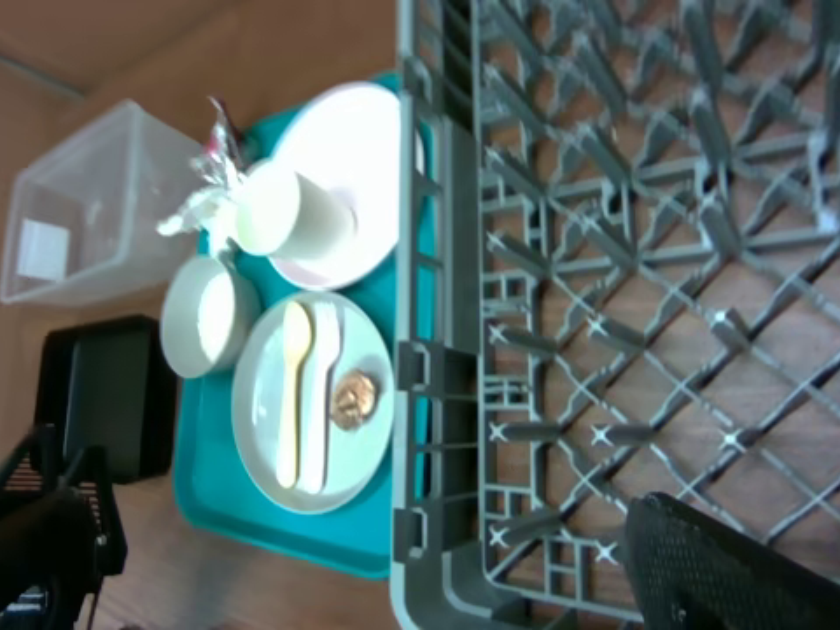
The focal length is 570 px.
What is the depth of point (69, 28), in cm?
81.1
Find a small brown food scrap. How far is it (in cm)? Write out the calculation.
Location: (354, 392)
Endpoints: (332, 420), (372, 380)
Size in pixels = sqrt((372 - 332)^2 + (420 - 380)^2) = 57 px
Physical size: about 4.6 cm
Depth = focal length * physical size / size in pixels = 570 * 4.6 / 57 = 46.0 cm
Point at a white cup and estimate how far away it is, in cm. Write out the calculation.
Location: (296, 224)
Endpoints: (238, 191), (335, 251)
Size in pixels = sqrt((335 - 238)^2 + (251 - 191)^2) = 114 px
Physical size: about 9.4 cm
Depth = focal length * physical size / size in pixels = 570 * 9.4 / 114 = 47.0 cm
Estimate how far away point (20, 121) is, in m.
0.964
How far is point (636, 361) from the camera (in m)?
0.339
